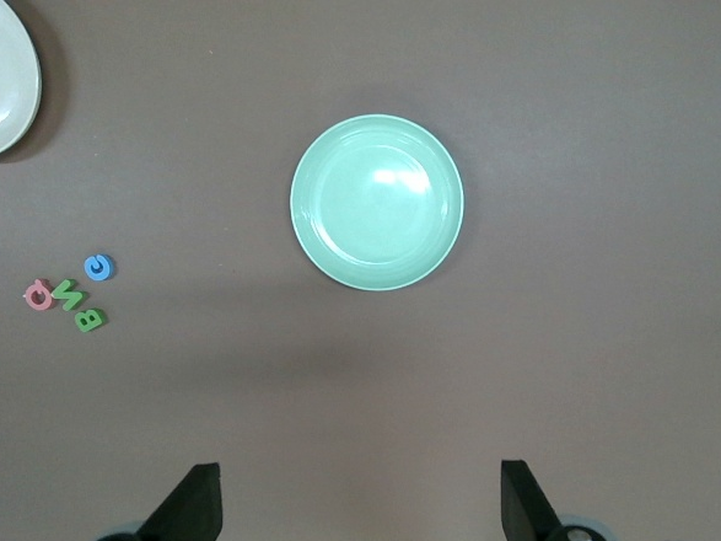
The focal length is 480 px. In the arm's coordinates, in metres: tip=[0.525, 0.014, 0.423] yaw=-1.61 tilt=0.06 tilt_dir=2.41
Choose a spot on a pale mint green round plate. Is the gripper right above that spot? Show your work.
Pale mint green round plate: at (377, 189)
Going straight down, the gripper lands at: (393, 289)
Error right in the picture ≈ -0.018 m
Error up in the picture ≈ 0.117 m
Picture right, in the arm's axes = (cos(yaw), sin(yaw)) = (cos(-1.61), sin(-1.61)) = (-0.039, -0.999)
Picture up, in the arm's axes = (-sin(yaw), cos(yaw)) = (0.999, -0.039)
Move = error right × picture right + error up × picture up = -0.018 × (-0.039, -0.999) + 0.117 × (0.999, -0.039) = (0.118, 0.013) m
New position = tip + move = (0.525, 0.014) + (0.118, 0.013) = (0.643, 0.027) m
Length of the move = √(0.118² + 0.013²) = 0.119 m
Lined up (within 0.02 m)? 0.119 ≥ 0.02, so no
